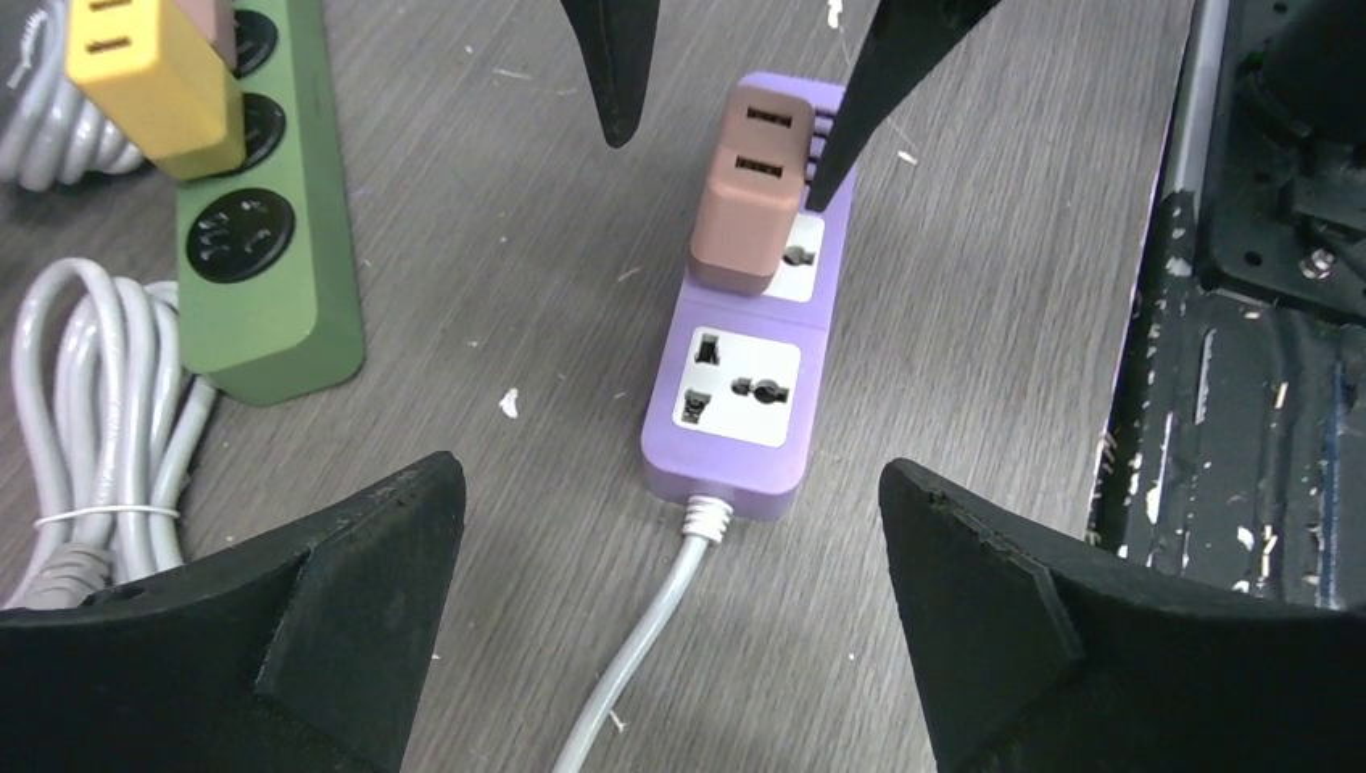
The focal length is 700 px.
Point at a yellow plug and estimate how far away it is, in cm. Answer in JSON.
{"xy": [144, 65], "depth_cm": 19.6}
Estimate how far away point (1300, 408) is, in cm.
23.7
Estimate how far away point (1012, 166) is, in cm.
28.0
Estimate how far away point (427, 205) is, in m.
0.270
